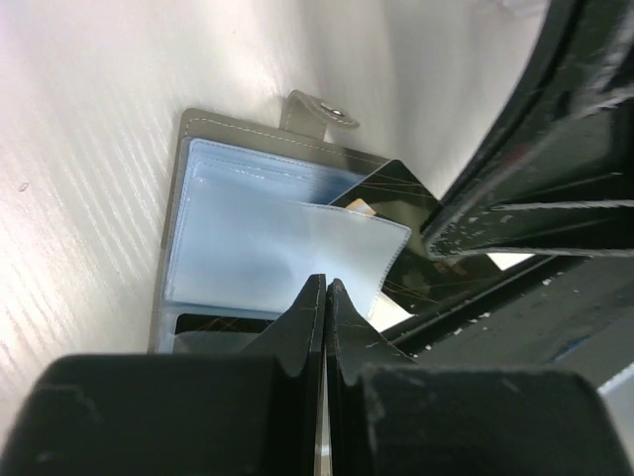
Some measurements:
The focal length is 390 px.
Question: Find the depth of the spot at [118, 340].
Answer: 16.3 centimeters.

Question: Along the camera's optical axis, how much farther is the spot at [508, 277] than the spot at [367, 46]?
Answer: 7.3 centimeters.

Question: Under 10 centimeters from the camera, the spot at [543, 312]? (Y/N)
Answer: N.

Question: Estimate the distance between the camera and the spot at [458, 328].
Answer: 24.0 centimeters.

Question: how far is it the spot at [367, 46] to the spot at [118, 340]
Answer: 17.1 centimeters.

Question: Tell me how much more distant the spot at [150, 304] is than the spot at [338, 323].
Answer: 6.8 centimeters.

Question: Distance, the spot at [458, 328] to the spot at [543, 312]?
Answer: 7.4 centimeters.

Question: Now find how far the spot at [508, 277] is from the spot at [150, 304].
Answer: 21.3 centimeters.

